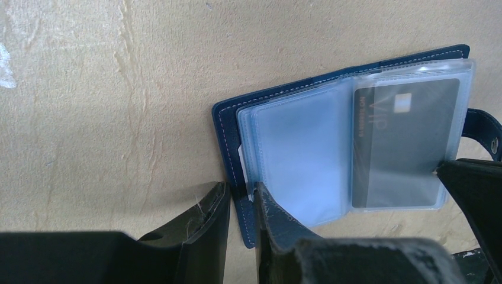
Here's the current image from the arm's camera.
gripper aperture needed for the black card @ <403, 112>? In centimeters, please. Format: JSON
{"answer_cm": 5.1}
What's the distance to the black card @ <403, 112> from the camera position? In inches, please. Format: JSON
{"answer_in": 5.6}
